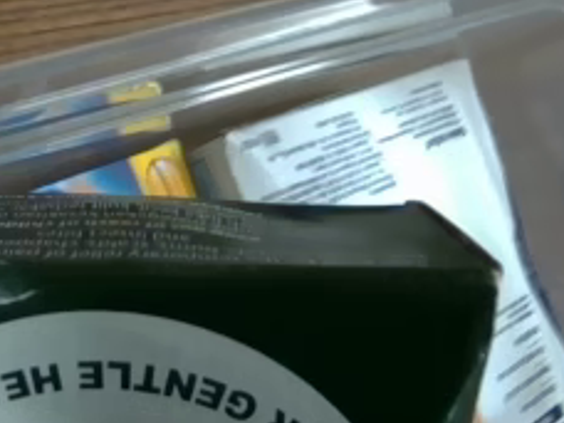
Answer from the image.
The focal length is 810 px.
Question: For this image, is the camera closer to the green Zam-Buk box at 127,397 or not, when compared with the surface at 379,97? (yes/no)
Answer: yes

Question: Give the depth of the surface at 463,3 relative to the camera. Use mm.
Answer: 271

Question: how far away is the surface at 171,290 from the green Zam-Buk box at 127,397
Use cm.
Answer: 1.0

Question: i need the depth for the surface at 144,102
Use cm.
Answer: 20.0

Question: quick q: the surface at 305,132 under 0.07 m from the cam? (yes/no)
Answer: no

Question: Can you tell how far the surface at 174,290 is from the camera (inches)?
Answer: 2.5

